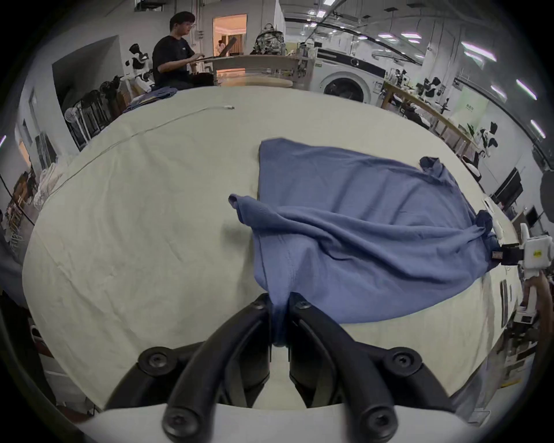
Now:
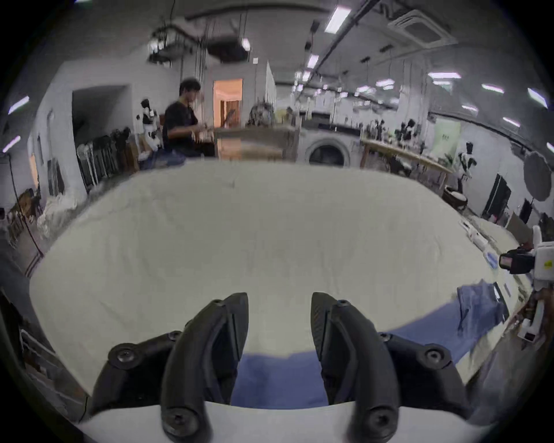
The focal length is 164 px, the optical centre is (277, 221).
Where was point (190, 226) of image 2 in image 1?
[171, 160]
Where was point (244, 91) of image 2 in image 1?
[249, 25]
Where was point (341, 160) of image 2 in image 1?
[361, 97]
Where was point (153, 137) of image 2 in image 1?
[146, 79]
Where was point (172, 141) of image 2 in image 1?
[165, 76]
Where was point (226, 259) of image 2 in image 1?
[215, 204]
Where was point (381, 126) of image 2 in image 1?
[402, 76]
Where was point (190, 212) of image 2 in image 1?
[173, 143]
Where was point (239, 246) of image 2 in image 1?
[235, 184]
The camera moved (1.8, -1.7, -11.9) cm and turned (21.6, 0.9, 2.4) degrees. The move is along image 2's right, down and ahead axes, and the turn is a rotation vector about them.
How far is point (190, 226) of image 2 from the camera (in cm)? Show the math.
In image 1: (171, 160)
Lens distortion: too large to triangulate
Depth by eye ≈ 39.8 cm
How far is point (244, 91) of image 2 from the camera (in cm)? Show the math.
In image 1: (249, 25)
Lens distortion: too large to triangulate
Depth by eye ≈ 470.0 cm
